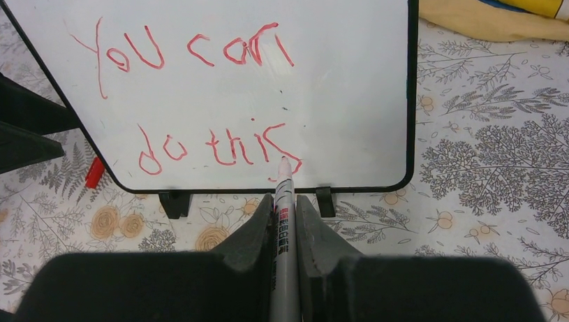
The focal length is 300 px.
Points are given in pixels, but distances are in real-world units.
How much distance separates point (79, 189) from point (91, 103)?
0.167 m

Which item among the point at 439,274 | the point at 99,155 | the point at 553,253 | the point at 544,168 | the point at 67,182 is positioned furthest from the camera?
the point at 67,182

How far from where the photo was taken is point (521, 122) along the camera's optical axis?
26.5 centimetres

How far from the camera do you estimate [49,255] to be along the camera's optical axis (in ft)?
1.167

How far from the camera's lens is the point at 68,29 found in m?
0.233

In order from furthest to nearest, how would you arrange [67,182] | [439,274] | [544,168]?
1. [67,182]
2. [544,168]
3. [439,274]

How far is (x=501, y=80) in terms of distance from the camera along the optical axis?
284 millimetres

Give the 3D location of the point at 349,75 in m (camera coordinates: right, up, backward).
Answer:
(0.044, 0.058, -0.206)

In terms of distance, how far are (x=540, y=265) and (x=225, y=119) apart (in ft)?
0.881

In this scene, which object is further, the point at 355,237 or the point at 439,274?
the point at 355,237

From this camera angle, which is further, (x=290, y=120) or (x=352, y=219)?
(x=352, y=219)

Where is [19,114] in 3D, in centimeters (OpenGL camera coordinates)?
(-26.9, 4.7, -30.9)

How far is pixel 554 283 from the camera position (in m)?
0.217

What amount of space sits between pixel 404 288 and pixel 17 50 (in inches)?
29.25

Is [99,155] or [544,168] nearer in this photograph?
[544,168]

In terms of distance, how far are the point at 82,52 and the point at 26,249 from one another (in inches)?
11.02

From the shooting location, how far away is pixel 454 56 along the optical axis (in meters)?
0.306

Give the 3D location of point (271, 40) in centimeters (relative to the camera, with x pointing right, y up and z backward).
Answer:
(-0.8, 8.1, -20.4)

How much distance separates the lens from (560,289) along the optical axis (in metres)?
0.214

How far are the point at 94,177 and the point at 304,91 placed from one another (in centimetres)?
29.8

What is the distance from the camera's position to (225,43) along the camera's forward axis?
0.212 meters

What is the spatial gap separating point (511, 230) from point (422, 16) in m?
0.233

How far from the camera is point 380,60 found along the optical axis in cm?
19.6
